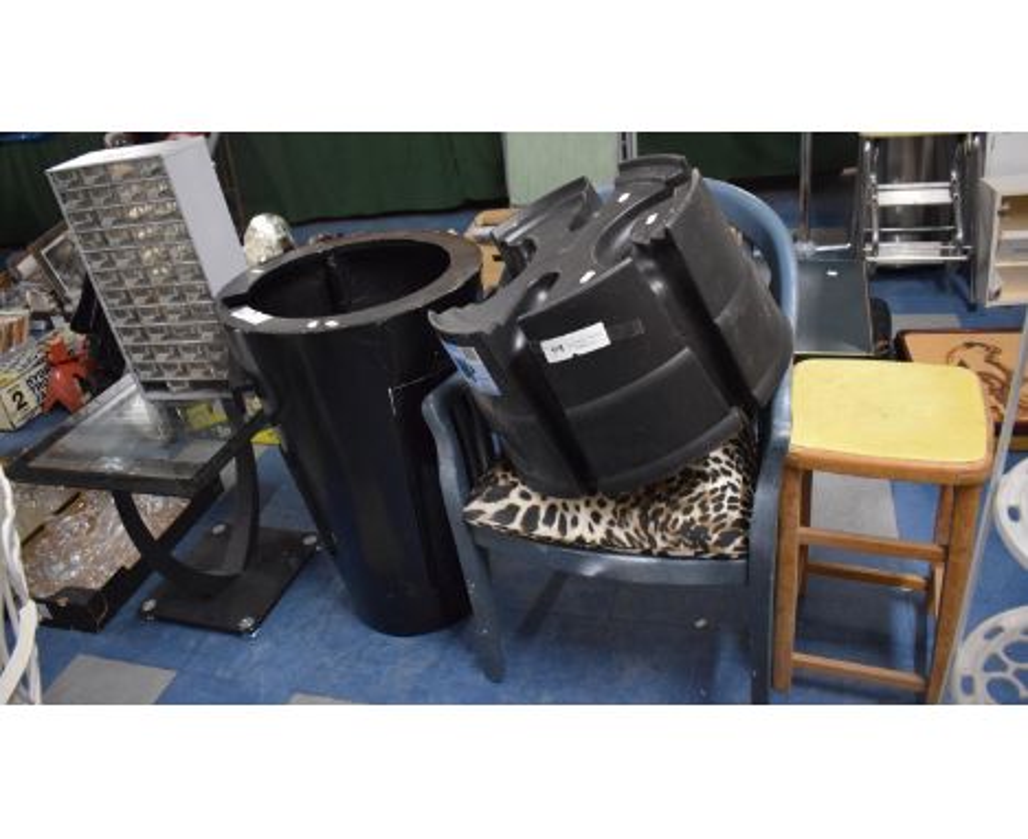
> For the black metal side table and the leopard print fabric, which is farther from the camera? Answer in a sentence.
Between the black metal side table and the leopard print fabric, the more distant from the lens is the black metal side table.
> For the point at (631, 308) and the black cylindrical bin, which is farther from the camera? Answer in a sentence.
Between the point at (631, 308) and the black cylindrical bin, the more distant from the lens is the black cylindrical bin.
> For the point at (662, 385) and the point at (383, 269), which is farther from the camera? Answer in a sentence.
Between the point at (662, 385) and the point at (383, 269), the more distant from the lens is the point at (383, 269).
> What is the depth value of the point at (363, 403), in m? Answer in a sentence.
The point at (363, 403) appears at a camera distance of 1.98 m.
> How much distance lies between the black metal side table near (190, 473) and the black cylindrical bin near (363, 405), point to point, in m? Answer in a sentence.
The distance from the black metal side table near (190, 473) to the black cylindrical bin near (363, 405) is 0.39 m.
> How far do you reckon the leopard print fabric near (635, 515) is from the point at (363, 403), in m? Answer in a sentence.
Measured point to point, the leopard print fabric near (635, 515) and the point at (363, 403) are 0.50 m apart.
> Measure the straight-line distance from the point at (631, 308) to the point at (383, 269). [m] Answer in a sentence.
The distance separating the point at (631, 308) and the point at (383, 269) is roughly 0.81 m.
